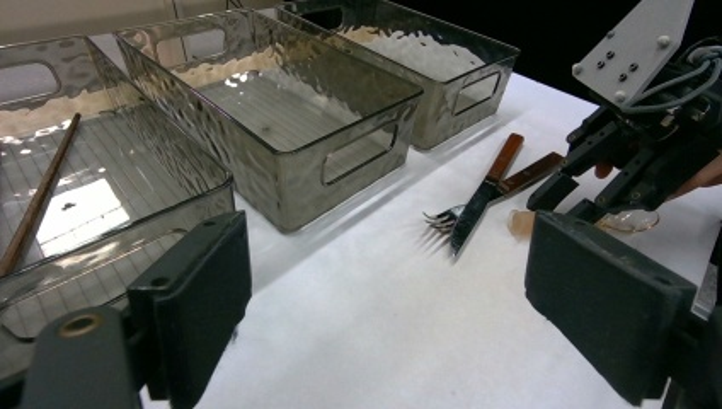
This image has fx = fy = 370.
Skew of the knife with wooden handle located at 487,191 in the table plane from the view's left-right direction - 58°
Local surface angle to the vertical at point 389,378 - 90°
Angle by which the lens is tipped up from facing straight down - 47°
